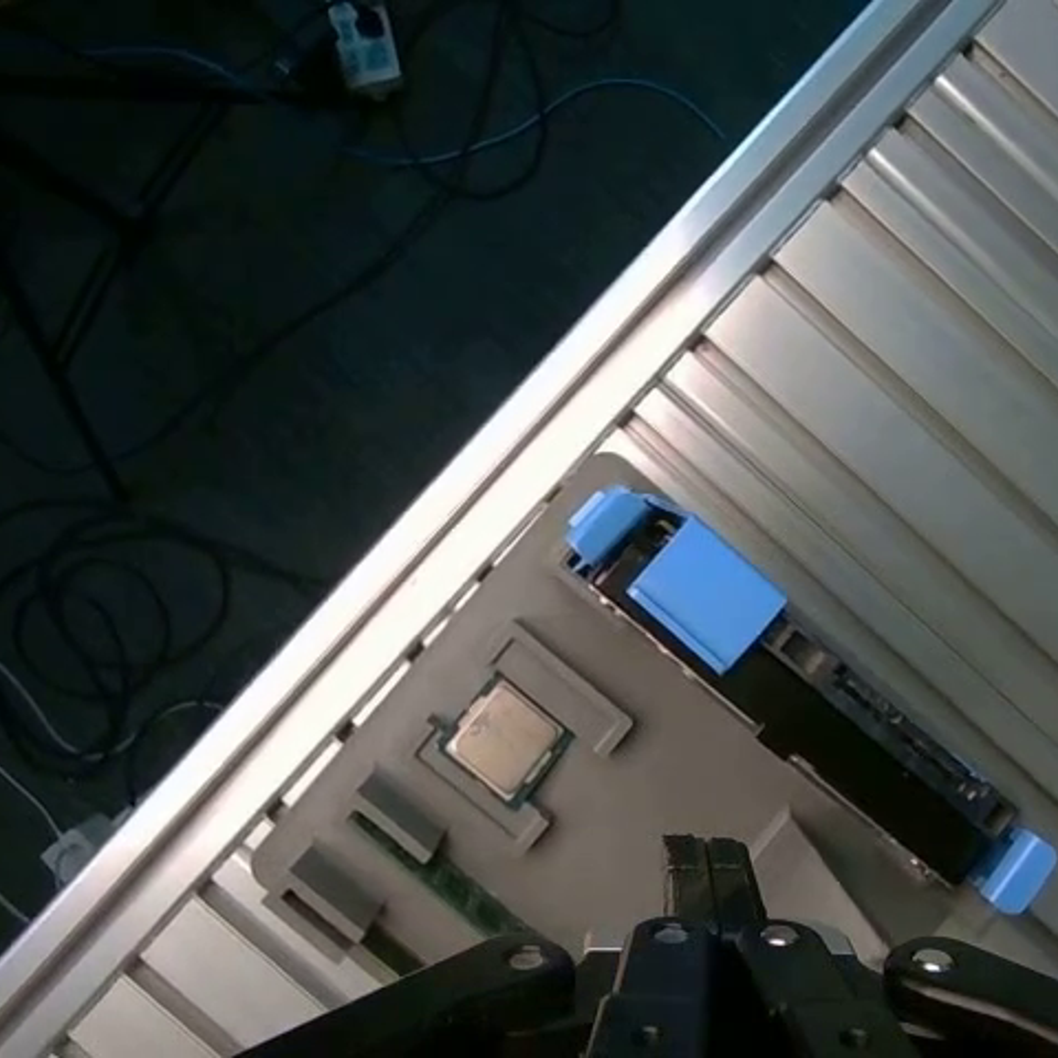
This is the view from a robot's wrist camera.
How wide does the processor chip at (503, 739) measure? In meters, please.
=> My estimate is 0.035 meters.
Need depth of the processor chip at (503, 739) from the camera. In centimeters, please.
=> I'd say 31.4 centimeters.
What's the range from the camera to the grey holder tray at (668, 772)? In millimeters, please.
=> I'd estimate 324 millimeters.
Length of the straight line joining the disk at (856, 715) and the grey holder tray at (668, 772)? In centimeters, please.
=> Just about 15.7 centimeters.
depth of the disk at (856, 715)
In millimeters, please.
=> Approximately 180 millimeters.
